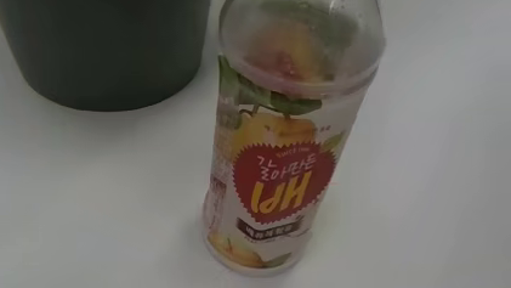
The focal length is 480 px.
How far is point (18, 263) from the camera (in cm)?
28.2
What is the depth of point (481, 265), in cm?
30.4
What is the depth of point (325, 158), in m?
0.217
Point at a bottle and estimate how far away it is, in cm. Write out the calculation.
Location: (299, 45)
Opposite edges: (221, 50), (377, 63)
Size in pixels = sqrt((377 - 221)^2 + (63 - 50)^2) = 157 px
Physical size: about 6.0 cm
Depth = focal length * physical size / size in pixels = 480 * 6.0 / 157 = 18.3 cm
